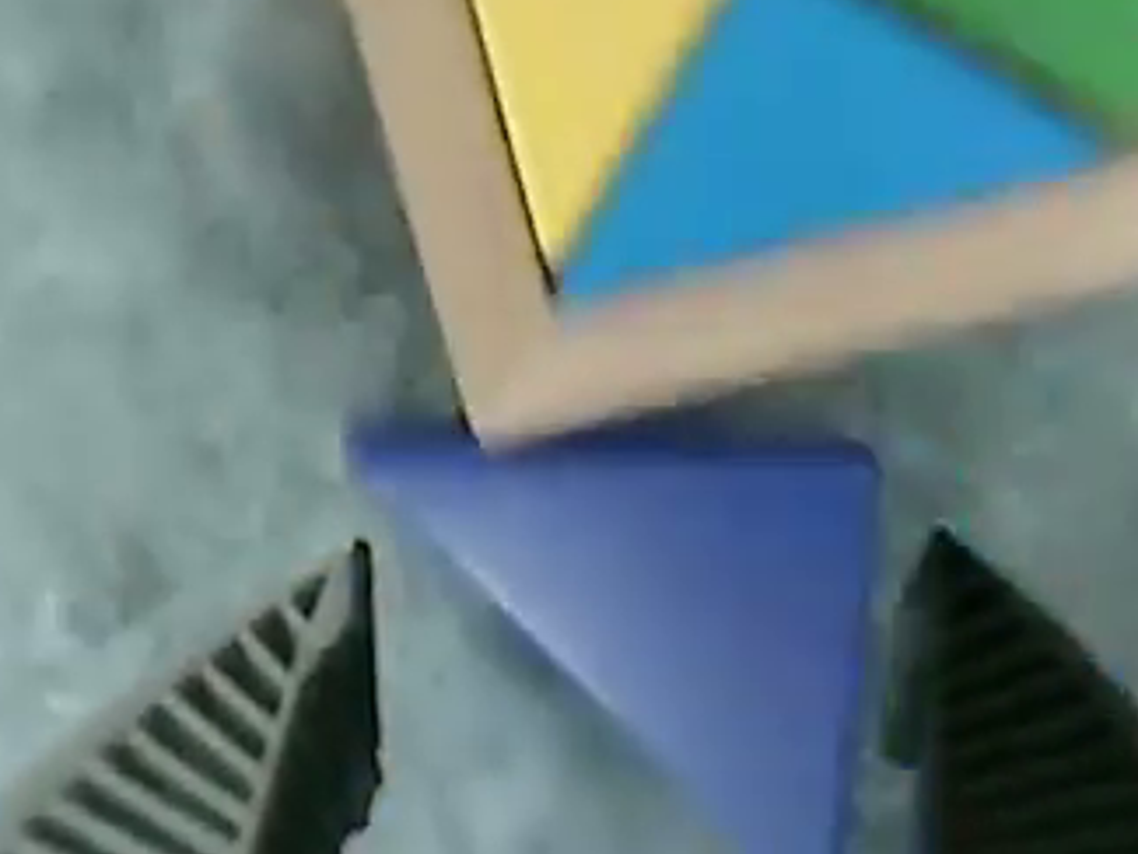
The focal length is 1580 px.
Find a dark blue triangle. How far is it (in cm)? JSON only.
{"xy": [691, 568], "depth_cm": 14.2}
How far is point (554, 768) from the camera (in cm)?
15.5
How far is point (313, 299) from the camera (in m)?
0.14
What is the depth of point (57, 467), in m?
0.15
